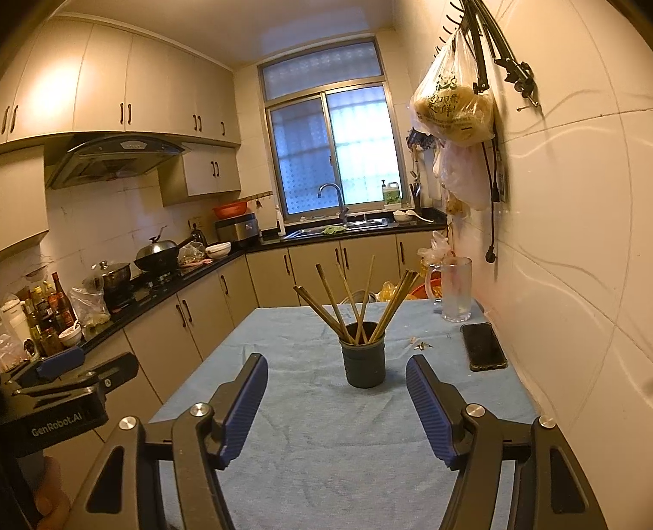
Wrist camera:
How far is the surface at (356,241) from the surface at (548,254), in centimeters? 129.7
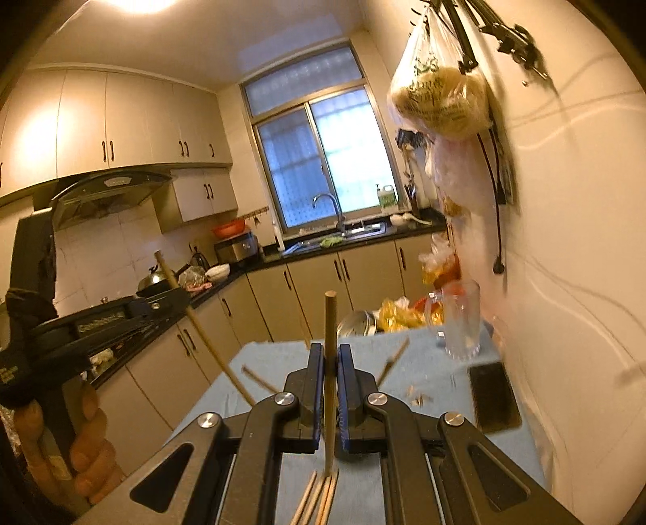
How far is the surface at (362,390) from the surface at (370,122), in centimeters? 218.8
